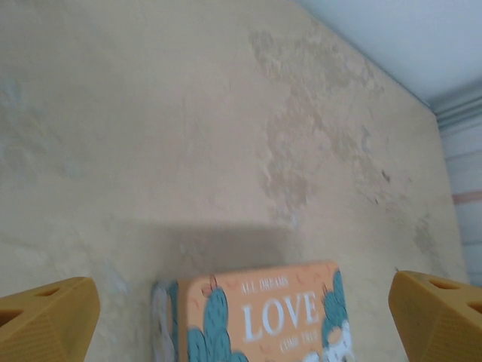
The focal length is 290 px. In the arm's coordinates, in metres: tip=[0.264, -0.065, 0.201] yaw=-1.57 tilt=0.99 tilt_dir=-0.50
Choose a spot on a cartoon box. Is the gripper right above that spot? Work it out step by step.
Cartoon box: at (273, 314)
Where the gripper would land: (103, 288)
Offset right in the image ≈ 0.117 m
Offset up in the image ≈ -0.018 m
Image right, in the arm's axes = (cos(yaw), sin(yaw)) = (cos(-1.57), sin(-1.57)) = (0.001, -1.000)
Image up, in the arm's axes = (-sin(yaw), cos(yaw)) = (1.000, 0.001)
Move = offset right * image right + offset up * image up = 0.117 * (0.001, -1.000) + (-0.018) * (1.000, 0.001) = (-0.018, -0.117) m
Goal = tip + move = (0.264, -0.065) + (-0.018, -0.117) = (0.246, -0.182) m
Distance to move = sqrt((-0.018)^2 + (-0.117)^2) = 0.118 m
Lined up (within 0.02 m)? 0.118 >= 0.02, so no
